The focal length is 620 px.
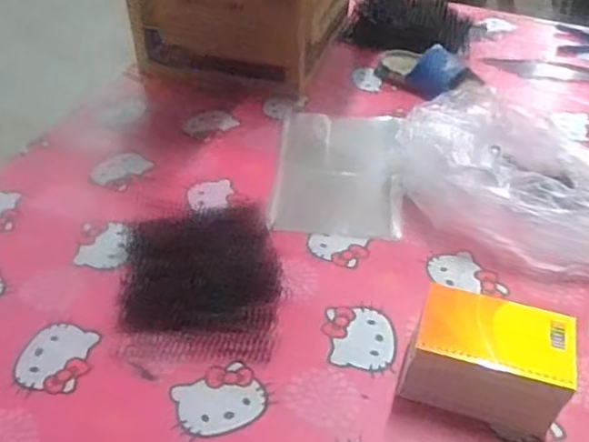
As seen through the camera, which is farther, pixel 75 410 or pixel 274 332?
pixel 274 332

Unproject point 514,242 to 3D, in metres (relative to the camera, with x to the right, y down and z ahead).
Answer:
(0.245, 0.024, 0.696)

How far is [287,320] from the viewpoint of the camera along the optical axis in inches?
25.62

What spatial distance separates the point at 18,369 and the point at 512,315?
47.1 cm

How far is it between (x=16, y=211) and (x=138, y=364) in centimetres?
31.2

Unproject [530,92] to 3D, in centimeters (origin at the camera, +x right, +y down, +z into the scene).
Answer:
(37.6, -20.5, 99.2)

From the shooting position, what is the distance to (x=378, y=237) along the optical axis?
75.2cm

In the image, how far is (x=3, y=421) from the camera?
0.565m

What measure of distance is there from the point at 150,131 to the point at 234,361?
1.391ft

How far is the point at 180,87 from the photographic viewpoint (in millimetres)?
1058

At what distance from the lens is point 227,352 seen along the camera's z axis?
0.621 meters

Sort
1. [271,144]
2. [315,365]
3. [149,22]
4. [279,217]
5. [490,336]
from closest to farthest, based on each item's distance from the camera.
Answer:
[490,336] < [315,365] < [279,217] < [271,144] < [149,22]

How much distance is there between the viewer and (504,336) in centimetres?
54.2

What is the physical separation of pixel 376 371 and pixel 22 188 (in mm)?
527

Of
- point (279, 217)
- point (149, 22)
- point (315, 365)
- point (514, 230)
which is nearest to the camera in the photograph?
point (315, 365)

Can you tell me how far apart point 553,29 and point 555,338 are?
2.664ft

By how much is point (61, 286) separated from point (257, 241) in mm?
224

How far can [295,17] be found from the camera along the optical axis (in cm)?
90.0

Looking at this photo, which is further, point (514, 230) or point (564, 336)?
point (514, 230)

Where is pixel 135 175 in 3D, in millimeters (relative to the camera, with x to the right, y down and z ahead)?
(-213, -62, 838)

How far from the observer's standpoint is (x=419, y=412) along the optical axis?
22.48 inches

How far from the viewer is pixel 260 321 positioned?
65.0cm

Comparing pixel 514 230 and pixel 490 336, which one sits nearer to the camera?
pixel 490 336
